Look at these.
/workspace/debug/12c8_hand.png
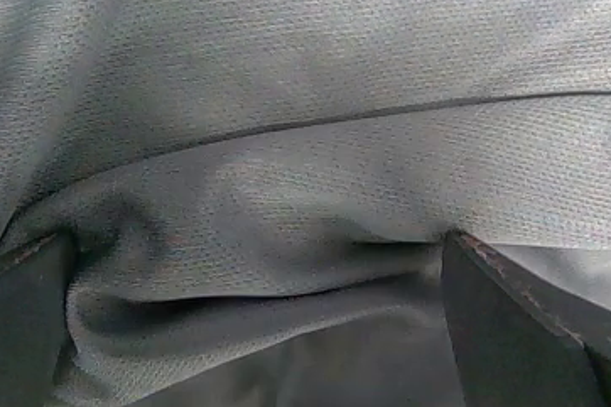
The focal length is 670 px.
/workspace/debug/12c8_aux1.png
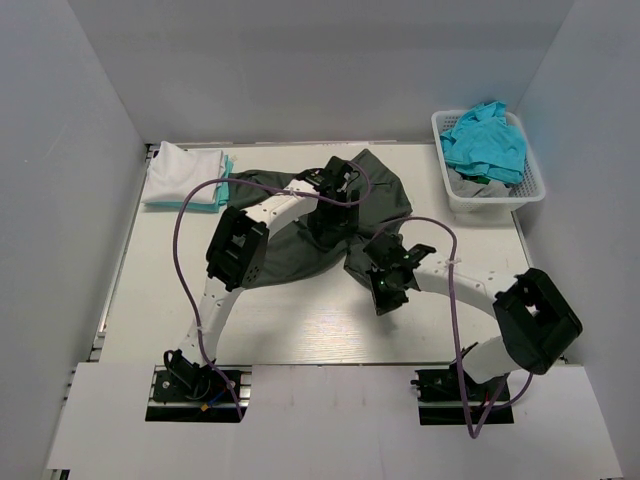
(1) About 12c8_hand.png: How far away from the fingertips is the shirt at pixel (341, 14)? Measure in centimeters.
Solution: Roughly 5.5 centimetres.
